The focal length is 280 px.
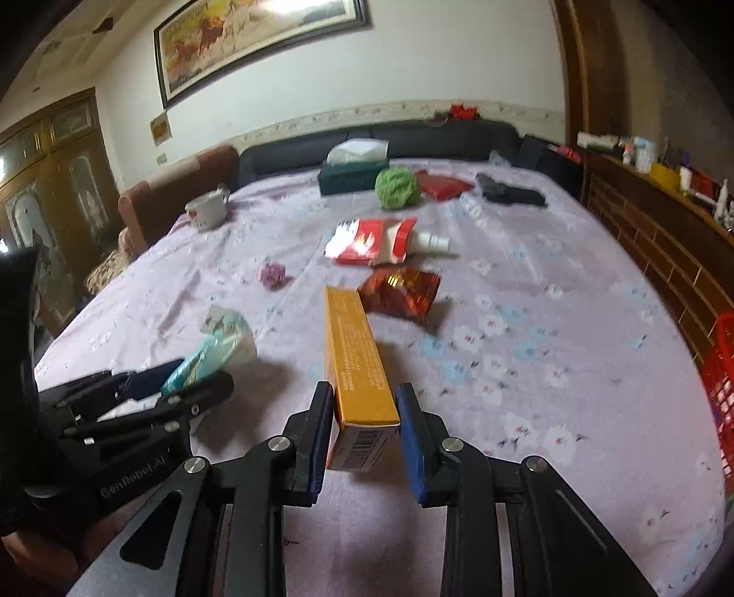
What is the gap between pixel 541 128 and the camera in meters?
1.139

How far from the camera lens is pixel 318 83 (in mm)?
1332

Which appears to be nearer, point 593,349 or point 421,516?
point 421,516

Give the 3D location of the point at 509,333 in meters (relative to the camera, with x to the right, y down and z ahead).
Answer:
(0.113, 0.012, 0.195)

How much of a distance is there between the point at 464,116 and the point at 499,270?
147.7 cm

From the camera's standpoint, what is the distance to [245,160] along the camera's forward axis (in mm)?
1596

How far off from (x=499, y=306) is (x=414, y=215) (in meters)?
0.220

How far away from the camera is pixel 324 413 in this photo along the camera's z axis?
95 mm

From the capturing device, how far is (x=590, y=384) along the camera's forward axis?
0.144 metres

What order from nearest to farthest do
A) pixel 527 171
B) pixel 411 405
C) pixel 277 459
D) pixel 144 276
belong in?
pixel 277 459 → pixel 411 405 → pixel 144 276 → pixel 527 171

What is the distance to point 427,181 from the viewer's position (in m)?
0.474

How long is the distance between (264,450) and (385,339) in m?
0.146

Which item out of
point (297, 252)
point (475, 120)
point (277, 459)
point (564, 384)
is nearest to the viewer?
point (277, 459)

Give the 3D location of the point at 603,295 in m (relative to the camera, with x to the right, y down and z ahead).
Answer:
(0.241, -0.022, 0.204)

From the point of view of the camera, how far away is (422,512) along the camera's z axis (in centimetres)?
11.3

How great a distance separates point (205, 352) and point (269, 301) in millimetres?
123

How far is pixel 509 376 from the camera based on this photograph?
167 millimetres

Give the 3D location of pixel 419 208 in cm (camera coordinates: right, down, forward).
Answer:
(8.8, -16.7, 40.4)

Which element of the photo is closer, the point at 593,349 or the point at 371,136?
the point at 593,349

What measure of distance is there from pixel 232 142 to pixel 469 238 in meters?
2.193

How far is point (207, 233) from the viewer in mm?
479

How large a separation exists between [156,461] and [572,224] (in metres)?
0.510

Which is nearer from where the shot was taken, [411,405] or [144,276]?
[411,405]
